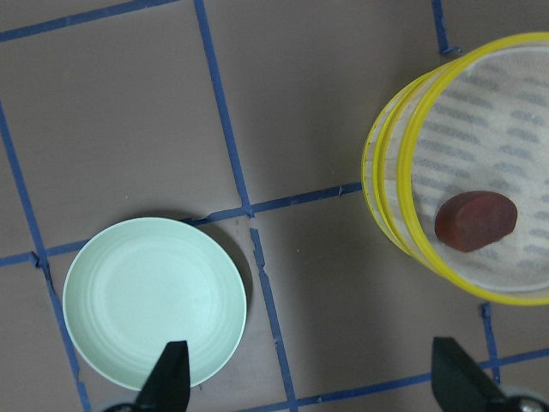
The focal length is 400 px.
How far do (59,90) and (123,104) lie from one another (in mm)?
71

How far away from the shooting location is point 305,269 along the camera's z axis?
1.488 feet

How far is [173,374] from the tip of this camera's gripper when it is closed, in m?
0.056

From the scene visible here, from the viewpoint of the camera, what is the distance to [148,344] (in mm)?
461

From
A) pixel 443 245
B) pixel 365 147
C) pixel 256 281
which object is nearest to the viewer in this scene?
pixel 443 245

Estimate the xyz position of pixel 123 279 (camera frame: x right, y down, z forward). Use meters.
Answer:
(-0.174, 0.082, 0.453)

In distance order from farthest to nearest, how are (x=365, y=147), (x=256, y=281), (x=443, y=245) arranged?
(x=256, y=281)
(x=365, y=147)
(x=443, y=245)

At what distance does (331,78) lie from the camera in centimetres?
43.1

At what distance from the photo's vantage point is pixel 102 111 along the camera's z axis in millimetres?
437

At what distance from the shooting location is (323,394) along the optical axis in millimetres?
470

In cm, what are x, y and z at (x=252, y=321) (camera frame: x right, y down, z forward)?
(-2.8, 13.2, 46.1)

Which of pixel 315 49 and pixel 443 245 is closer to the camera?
pixel 443 245

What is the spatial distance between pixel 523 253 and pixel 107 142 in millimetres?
435

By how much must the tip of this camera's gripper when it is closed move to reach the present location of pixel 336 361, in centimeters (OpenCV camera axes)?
(5.8, 12.3, 30.6)

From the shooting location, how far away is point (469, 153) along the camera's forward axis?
352 mm

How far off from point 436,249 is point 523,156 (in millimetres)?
113

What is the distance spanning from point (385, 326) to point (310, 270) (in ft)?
0.361

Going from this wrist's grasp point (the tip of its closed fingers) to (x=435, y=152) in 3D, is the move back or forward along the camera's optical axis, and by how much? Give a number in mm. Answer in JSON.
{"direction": "forward", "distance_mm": 192}

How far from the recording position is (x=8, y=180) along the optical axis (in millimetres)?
445

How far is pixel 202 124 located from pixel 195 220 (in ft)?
0.351

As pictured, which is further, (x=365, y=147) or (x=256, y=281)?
(x=256, y=281)

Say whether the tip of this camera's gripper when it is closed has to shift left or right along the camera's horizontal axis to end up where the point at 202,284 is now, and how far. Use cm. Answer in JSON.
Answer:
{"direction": "left", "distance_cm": 9.8}

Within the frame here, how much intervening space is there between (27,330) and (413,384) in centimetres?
45.7

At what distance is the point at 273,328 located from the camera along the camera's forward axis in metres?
0.461

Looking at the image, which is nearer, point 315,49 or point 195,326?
point 315,49

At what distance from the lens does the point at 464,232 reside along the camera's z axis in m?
0.334

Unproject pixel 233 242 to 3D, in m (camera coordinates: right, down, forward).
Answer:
(-0.049, 0.040, 0.451)
